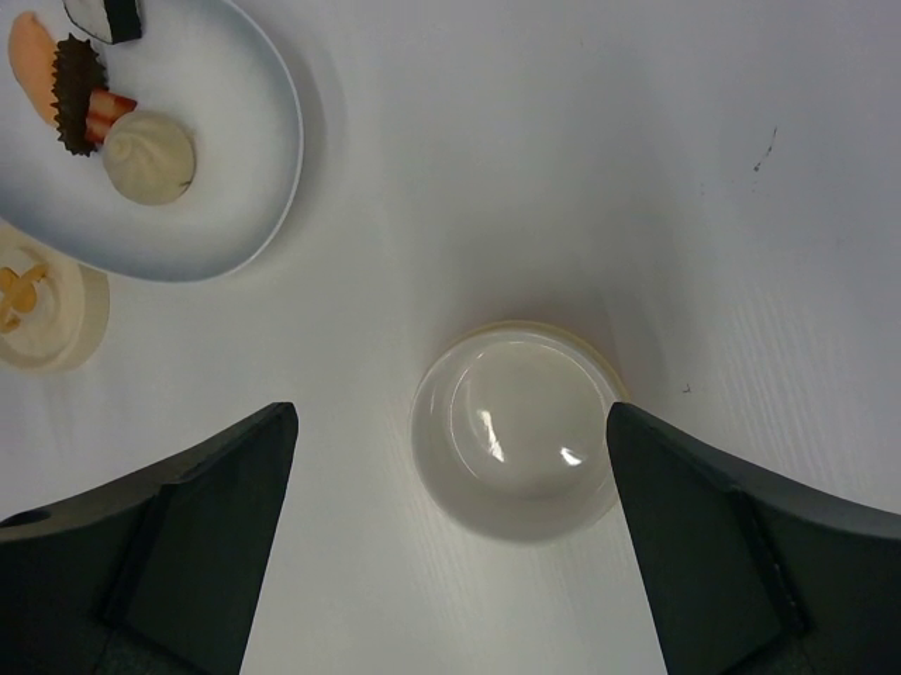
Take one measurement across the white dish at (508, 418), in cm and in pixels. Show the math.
Real size ~ 11.1 cm
Edges: (508, 538), (523, 322)
Apparent size = sqrt((523 - 508)**2 + (538 - 322)**2) = 217 px
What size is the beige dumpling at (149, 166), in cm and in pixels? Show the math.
Real size ~ 5.8 cm
Edges: (149, 111), (149, 204)
Apparent size = 204 - 111 = 93 px
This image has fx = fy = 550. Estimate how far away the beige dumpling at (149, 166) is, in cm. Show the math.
Distance = focal length * real size / apparent size = 550 * 5.8 / 93 = 34.3 cm
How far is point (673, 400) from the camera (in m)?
0.302
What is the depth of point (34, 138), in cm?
40.0
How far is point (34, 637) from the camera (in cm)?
6.1
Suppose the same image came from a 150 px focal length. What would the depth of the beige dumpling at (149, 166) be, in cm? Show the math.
Distance = focal length * real size / apparent size = 150 * 5.8 / 93 = 9.4 cm
